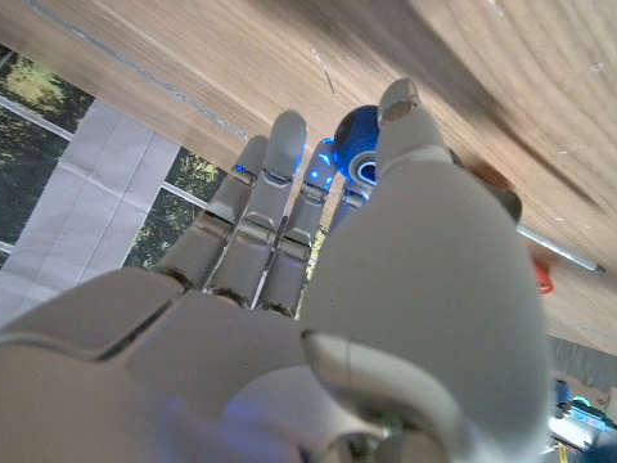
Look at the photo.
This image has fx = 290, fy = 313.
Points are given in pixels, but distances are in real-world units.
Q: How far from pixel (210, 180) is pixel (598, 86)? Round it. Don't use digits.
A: fifty-nine centimetres
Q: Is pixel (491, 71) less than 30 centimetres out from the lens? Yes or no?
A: yes
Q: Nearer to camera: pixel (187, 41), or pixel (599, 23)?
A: pixel (599, 23)
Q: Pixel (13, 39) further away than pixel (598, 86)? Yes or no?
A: yes
